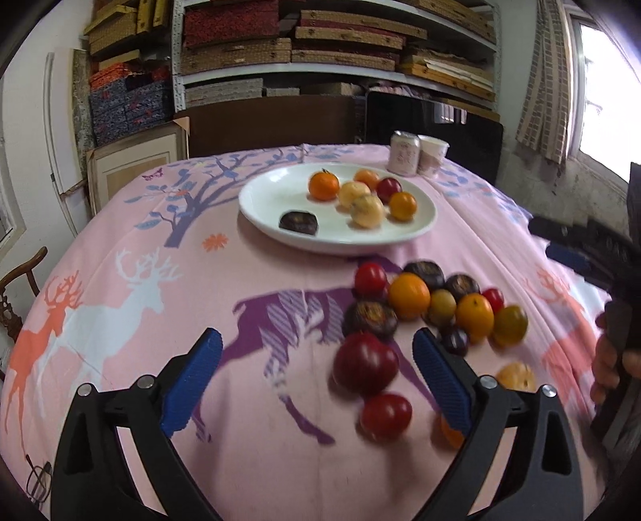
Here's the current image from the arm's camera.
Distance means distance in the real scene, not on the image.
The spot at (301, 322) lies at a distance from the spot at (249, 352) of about 4.8cm.
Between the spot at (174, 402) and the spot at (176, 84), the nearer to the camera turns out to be the spot at (174, 402).
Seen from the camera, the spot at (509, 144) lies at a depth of 110.3cm.
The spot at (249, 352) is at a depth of 16.9cm.
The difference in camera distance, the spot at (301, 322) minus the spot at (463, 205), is -17.7cm.
